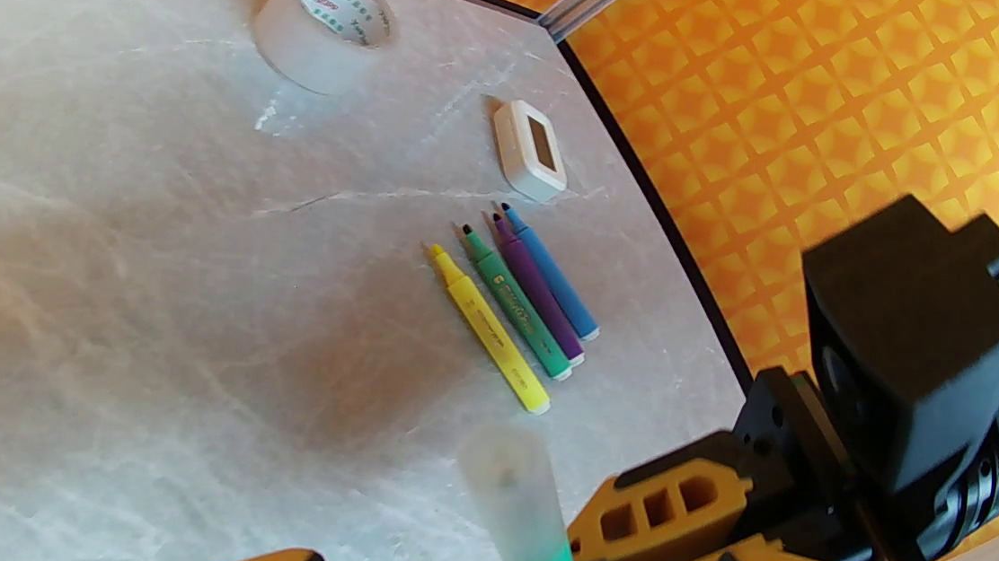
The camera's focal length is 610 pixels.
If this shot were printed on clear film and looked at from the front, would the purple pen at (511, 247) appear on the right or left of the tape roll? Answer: Right
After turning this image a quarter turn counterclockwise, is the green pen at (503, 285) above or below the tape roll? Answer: Above
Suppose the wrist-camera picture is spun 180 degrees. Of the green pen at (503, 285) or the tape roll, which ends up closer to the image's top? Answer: The green pen
